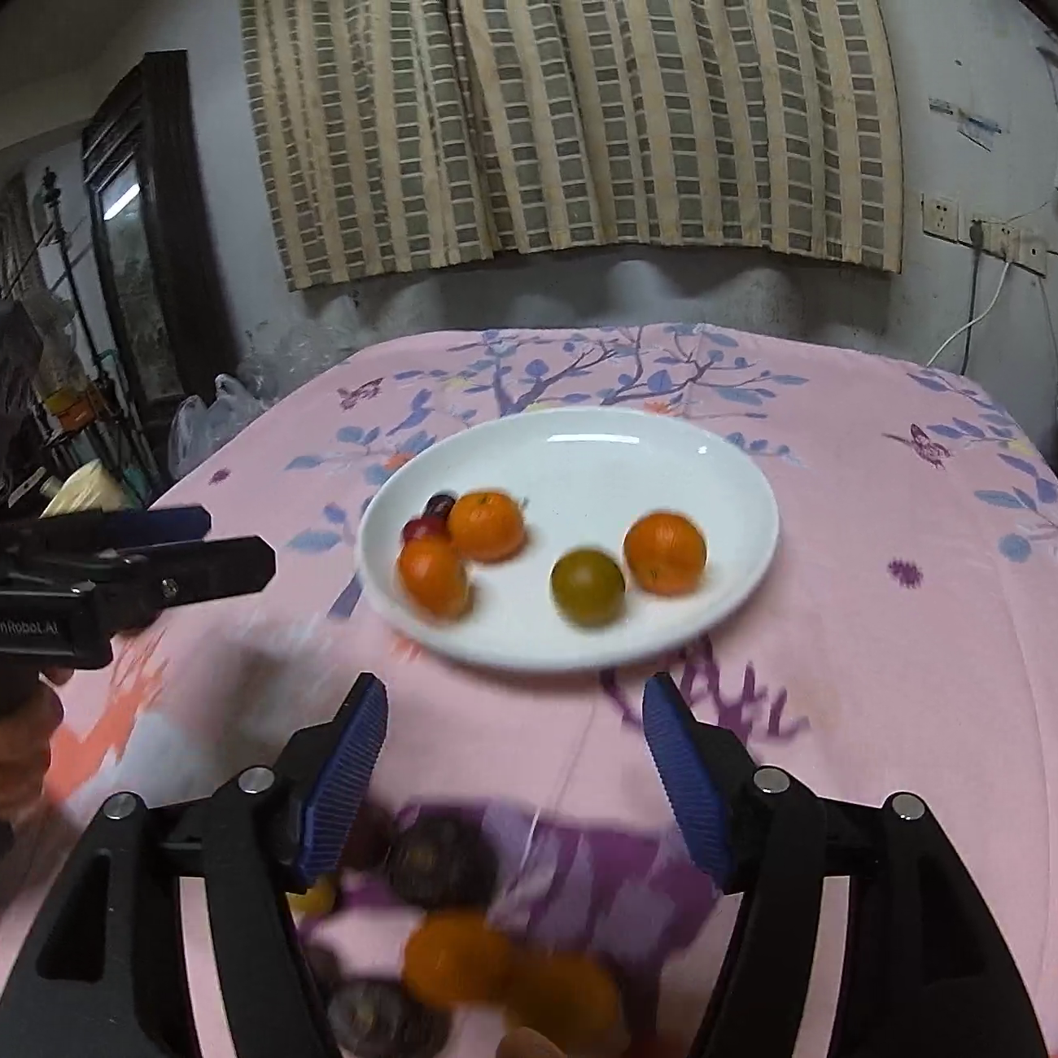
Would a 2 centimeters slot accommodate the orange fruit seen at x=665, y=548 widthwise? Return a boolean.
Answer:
false
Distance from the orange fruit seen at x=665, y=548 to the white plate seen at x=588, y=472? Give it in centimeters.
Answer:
approximately 13.6 centimeters
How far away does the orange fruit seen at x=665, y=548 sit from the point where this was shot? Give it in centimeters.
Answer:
approximately 23.5 centimeters
